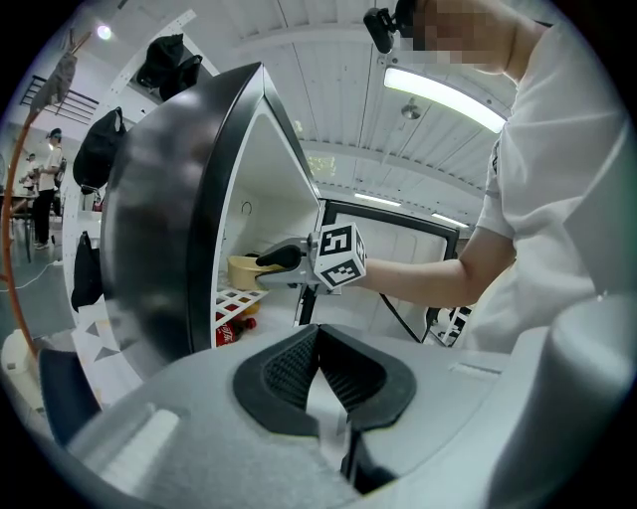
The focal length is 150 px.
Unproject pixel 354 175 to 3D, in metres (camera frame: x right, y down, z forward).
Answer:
(0.899, -1.877, 3.371)

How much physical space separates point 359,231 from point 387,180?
11.448 feet

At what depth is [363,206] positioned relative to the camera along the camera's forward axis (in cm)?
41.8

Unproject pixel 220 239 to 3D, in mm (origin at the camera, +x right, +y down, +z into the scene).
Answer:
(-72, -10, 101)

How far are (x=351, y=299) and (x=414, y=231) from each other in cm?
27.6

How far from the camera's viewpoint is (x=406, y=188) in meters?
3.186

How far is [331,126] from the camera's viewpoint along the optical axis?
195.6 cm

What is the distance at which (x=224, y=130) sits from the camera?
2.86 inches

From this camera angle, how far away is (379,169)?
9.188 ft

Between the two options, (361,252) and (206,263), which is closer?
(206,263)

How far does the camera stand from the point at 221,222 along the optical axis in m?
0.097

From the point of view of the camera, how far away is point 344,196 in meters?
4.056

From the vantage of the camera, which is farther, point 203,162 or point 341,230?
point 341,230

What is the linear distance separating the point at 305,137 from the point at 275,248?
294.3 cm

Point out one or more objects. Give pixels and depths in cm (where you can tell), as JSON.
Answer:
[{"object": "white wire shelf", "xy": [235, 299]}, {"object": "container", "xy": [242, 271], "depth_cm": 26.3}, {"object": "red drink bottle", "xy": [231, 331], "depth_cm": 29.1}]

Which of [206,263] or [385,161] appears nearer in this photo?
[206,263]

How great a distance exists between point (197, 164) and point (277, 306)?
0.482 metres

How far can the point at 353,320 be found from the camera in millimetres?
438
